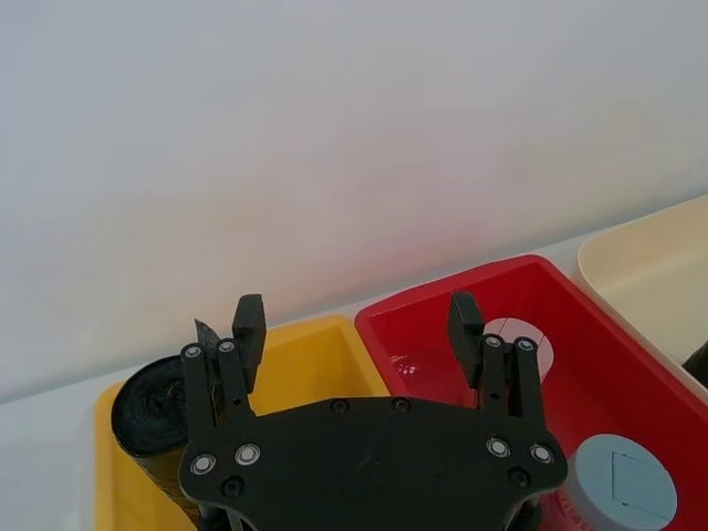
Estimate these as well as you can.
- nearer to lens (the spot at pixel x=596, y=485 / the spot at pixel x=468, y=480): the spot at pixel x=468, y=480
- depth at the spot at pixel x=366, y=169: 359 millimetres
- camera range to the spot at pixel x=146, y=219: 320 millimetres
